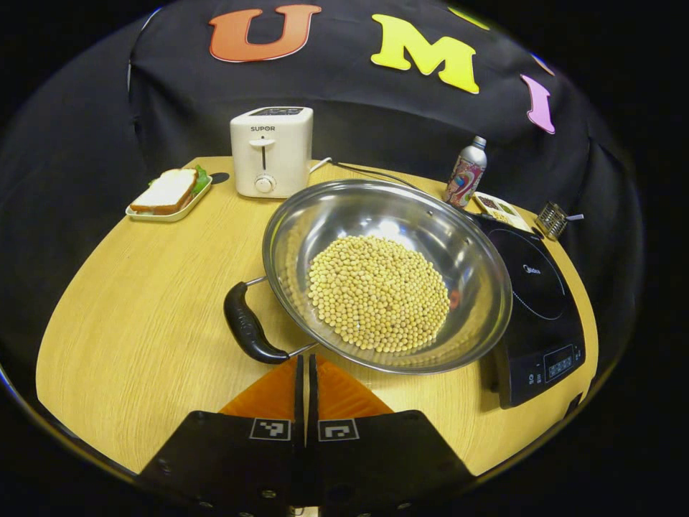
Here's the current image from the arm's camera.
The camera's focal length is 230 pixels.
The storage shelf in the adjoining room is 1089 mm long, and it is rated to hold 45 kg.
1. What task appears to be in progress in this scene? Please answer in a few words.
Handling a pan of dried beans
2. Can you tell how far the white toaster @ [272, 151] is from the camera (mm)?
approximately 280 millimeters
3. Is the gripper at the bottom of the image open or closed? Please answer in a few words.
Closed, or very nearly so
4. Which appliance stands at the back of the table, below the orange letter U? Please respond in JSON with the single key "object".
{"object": "white toaster"}
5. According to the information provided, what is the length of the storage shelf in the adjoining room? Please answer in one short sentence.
The storage shelf is 1089 mm long.
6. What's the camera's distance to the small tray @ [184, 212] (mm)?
approximately 278 millimeters
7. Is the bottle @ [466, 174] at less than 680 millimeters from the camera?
yes
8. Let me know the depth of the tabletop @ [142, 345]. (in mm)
approximately 147 millimeters
